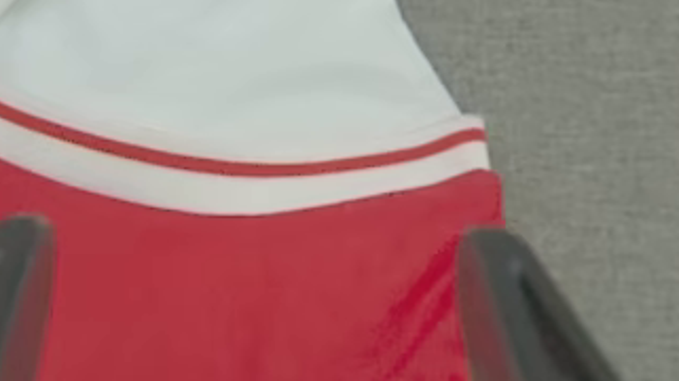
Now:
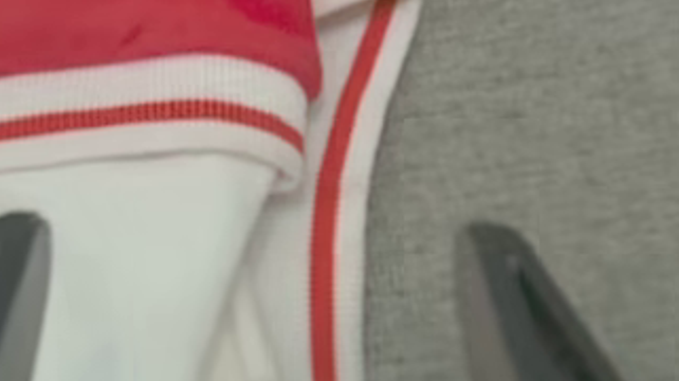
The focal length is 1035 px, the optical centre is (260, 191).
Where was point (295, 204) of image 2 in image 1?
out of view
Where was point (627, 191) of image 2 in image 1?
out of view
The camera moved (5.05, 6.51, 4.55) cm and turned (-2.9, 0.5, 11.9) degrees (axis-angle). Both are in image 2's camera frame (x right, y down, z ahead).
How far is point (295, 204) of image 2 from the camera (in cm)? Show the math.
Match in image 1: out of view, so can't triangulate
Estimated depth ~ 15.0 cm
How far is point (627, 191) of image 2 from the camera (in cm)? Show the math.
Match in image 1: out of view, so can't triangulate
Estimated depth ~ 15.0 cm
